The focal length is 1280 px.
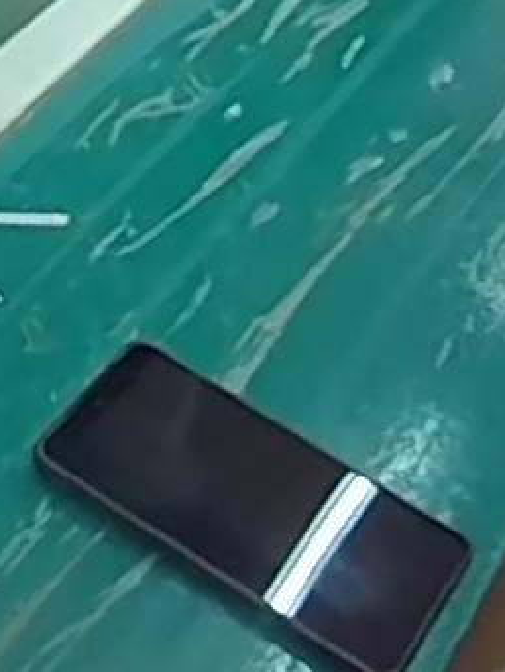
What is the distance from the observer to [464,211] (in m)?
0.651

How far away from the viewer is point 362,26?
0.737m

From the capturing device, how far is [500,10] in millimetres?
785

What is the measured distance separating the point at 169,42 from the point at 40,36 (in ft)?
0.239

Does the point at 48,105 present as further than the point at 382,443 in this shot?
Yes

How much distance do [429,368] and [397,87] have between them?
0.630ft

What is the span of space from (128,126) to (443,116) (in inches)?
6.59

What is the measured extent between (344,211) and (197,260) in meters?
0.082

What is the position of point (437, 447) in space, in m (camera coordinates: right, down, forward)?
(0.078, 0.047, 0.550)

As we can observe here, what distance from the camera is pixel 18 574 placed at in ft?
1.565

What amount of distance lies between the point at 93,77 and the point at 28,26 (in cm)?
7.1

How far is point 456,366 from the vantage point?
58.2cm

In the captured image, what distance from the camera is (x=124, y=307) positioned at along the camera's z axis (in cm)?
56.7

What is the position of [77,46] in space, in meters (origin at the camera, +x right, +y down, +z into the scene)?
(-0.095, -0.156, 0.694)

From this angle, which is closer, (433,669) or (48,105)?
(433,669)

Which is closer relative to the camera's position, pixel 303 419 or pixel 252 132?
pixel 303 419

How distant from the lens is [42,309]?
0.557 metres

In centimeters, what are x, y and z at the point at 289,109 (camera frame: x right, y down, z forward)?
(1.9, -11.8, 67.8)

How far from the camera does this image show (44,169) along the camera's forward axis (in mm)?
621

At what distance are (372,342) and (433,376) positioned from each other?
0.101 feet

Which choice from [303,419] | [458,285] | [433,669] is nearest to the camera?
[433,669]

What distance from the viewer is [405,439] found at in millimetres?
549

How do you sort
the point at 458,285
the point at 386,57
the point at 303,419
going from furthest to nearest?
the point at 386,57 > the point at 458,285 > the point at 303,419
